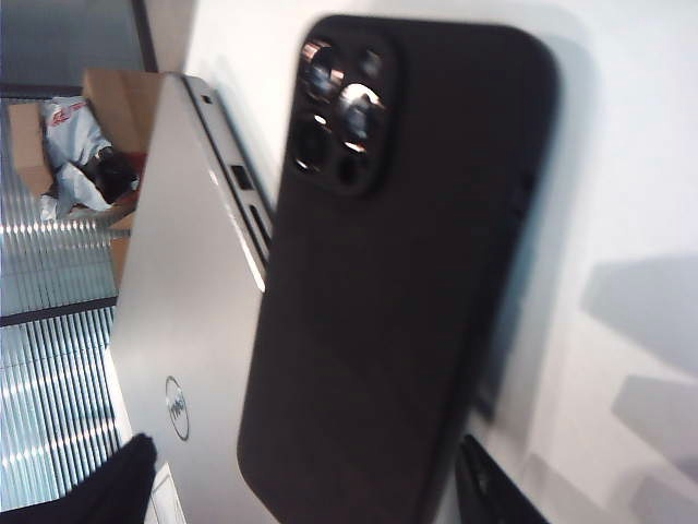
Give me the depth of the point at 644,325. 9.8 cm.
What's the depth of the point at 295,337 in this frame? 15.9 cm.
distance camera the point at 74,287 202.8 cm.
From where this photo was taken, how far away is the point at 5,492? 181.3 cm.
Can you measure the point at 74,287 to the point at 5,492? 78.9 cm.
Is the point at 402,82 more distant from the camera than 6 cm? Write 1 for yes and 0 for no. 1
